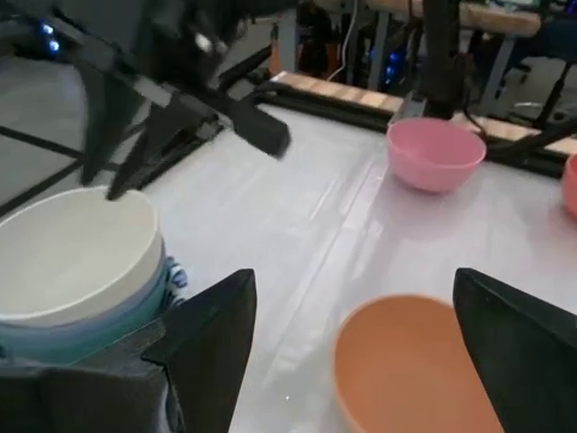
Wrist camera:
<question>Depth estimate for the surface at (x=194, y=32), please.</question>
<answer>0.204 metres</answer>
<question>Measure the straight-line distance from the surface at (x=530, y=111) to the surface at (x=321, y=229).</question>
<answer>3.087 metres</answer>
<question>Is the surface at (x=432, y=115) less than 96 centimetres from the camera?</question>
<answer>Yes</answer>
